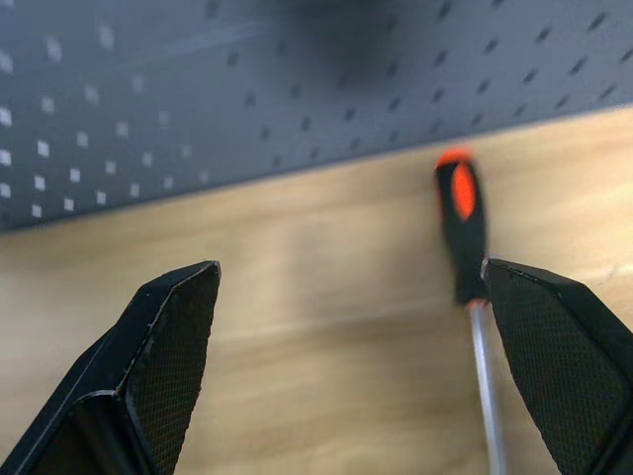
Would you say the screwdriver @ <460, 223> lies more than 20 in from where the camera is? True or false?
False.
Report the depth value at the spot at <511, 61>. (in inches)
~7.7 in.
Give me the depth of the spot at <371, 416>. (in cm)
~17.5 cm.
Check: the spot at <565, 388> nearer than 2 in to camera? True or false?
False.
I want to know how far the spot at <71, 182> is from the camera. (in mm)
~249 mm.
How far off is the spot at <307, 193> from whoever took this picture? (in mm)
~241 mm.
